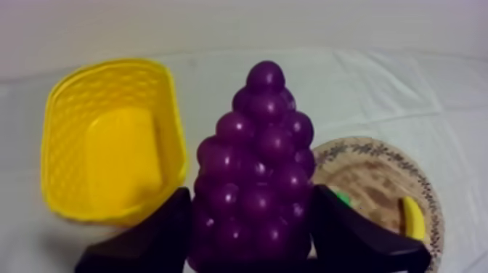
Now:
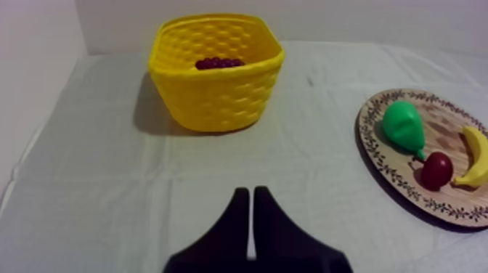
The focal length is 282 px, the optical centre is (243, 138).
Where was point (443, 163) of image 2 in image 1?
out of view
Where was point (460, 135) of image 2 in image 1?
[399, 202]
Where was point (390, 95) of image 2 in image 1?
[328, 152]
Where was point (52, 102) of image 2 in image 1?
out of view
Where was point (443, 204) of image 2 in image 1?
out of view
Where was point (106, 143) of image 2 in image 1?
[31, 236]
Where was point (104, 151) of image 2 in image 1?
[32, 246]
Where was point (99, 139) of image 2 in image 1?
[24, 229]
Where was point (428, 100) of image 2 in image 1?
[373, 154]
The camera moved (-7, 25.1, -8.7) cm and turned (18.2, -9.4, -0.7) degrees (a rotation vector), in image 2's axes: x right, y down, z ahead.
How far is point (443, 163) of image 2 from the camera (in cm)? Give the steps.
Match in image 1: out of view, so can't triangulate
Depth ≈ 31.5 cm
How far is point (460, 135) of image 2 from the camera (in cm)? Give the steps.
Match in image 1: (399, 202)
Lens distortion: too large to triangulate
Depth ≈ 42.0 cm
